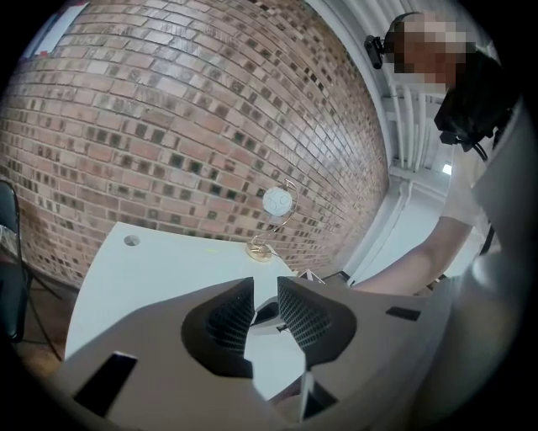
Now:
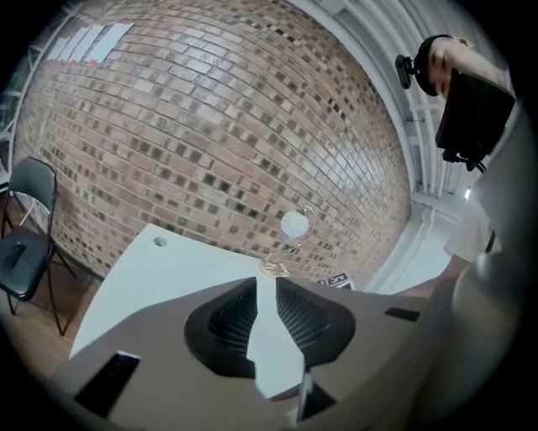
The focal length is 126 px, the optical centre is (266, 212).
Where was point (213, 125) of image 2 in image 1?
[175, 97]
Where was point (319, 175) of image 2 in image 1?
[298, 148]
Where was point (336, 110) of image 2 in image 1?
[313, 80]
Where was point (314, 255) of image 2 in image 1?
[300, 232]
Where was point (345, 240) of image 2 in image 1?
[328, 214]
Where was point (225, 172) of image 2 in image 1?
[194, 150]
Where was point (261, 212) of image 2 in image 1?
[239, 192]
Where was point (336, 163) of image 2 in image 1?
[316, 135]
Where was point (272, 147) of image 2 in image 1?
[246, 118]
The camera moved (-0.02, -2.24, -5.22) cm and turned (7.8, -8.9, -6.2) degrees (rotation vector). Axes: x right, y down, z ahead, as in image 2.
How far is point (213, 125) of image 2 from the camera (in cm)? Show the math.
Match in image 1: (175, 97)
Lens distortion: too large to triangulate
Depth ≈ 45.1 cm
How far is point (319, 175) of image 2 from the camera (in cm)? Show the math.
Match in image 1: (298, 148)
Lens distortion: small
With the camera's turn undone = (298, 148) rotated by (-7.8, 8.9, 6.2) degrees = (323, 170)
Shift in y = 170 - 175 = -5 px, too small to triangulate
Depth ≈ 70.6 cm
